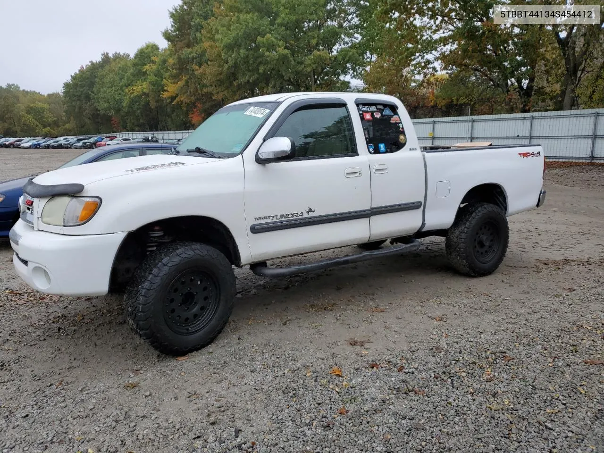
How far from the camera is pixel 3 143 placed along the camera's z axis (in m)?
62.8

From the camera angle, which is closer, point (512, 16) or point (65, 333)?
point (65, 333)

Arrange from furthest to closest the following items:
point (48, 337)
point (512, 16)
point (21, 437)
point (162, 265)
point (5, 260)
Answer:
point (512, 16)
point (5, 260)
point (48, 337)
point (162, 265)
point (21, 437)

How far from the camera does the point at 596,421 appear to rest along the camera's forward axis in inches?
110

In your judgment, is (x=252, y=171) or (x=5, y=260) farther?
(x=5, y=260)

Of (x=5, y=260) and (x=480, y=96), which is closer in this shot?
(x=5, y=260)

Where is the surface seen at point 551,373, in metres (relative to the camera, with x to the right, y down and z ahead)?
(1.70, 1.01, 3.29)

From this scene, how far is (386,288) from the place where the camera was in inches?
205

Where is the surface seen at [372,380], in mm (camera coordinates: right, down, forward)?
(475, 1041, 3273)

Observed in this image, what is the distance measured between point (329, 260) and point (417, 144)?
5.12 ft

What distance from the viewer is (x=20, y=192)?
6.71 m

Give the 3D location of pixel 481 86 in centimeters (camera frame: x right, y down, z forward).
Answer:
(1066, -836, 2877)

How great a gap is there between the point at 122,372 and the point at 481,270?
3839mm

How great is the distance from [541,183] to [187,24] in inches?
2048

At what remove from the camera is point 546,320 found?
4.19 meters

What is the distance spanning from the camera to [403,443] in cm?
263

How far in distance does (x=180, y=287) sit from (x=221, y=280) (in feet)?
1.04

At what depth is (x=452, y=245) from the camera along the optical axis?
5.27 m

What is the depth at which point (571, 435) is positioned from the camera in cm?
267

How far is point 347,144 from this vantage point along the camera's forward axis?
14.6ft

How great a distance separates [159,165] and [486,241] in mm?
3682

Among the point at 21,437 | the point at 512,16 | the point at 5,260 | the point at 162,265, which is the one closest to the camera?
the point at 21,437

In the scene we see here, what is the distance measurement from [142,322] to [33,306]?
2.12m
